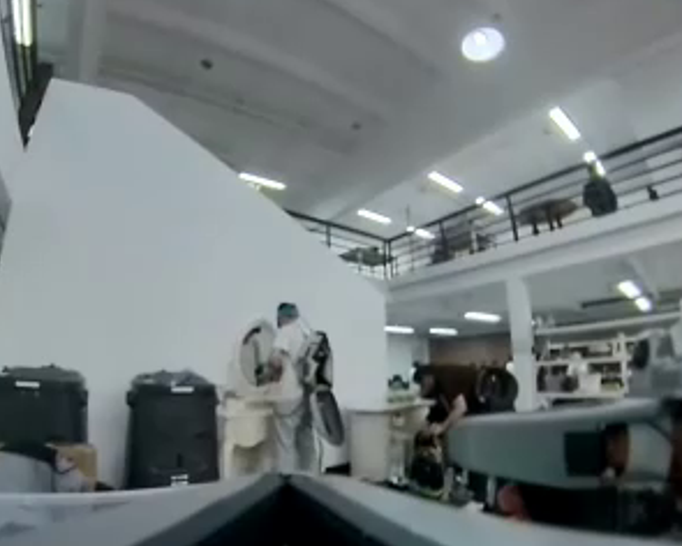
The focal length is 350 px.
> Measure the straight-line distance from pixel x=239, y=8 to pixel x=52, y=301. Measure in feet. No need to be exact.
16 feet
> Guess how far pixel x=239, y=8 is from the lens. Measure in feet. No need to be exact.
15 feet
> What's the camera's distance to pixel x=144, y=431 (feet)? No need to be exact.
6 feet
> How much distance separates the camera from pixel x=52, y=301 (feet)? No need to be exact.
7 feet
